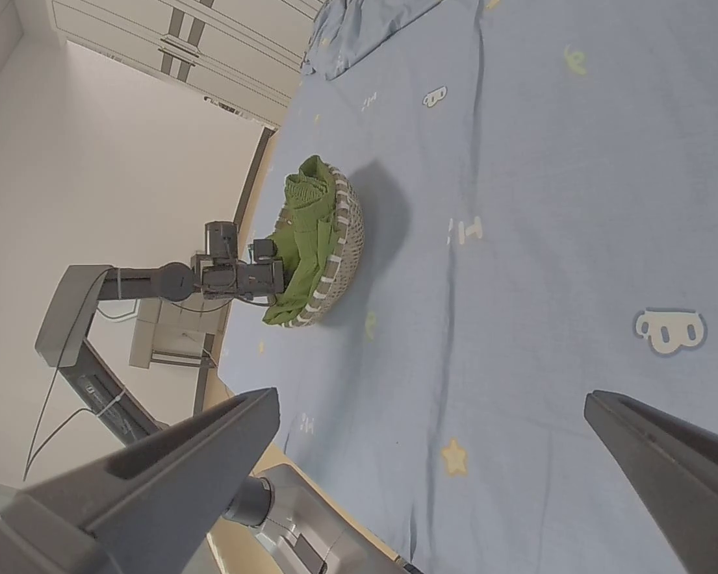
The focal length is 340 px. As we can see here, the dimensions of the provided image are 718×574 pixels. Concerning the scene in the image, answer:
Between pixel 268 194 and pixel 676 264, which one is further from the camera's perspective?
pixel 268 194

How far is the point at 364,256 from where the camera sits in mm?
521

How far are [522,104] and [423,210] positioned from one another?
0.184m

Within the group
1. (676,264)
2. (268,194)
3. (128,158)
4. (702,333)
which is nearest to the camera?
(702,333)

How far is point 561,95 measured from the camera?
0.275 m

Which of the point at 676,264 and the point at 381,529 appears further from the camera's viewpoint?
the point at 381,529

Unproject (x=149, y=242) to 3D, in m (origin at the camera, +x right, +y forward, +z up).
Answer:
(-2.008, 3.006, 0.360)

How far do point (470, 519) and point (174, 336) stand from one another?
134.57 inches

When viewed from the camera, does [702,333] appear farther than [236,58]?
No

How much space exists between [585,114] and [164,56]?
92.76 inches

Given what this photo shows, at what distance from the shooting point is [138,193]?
2.891 metres

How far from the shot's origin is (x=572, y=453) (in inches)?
8.78

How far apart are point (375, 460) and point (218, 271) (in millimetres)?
352

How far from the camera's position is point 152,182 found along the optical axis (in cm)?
293.7

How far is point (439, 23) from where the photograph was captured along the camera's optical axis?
1.626 ft

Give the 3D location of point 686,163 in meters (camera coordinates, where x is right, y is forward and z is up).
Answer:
(0.250, 0.171, 0.089)

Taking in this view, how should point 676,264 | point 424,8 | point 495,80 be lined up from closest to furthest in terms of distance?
1. point 676,264
2. point 495,80
3. point 424,8

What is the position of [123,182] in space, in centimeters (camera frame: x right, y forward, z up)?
(-224.8, 280.8, 88.5)

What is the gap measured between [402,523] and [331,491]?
0.157 meters

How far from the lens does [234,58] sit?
1.617 metres

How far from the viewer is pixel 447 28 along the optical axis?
0.471 meters

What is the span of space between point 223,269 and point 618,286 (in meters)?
0.516

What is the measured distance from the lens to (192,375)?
3235 millimetres
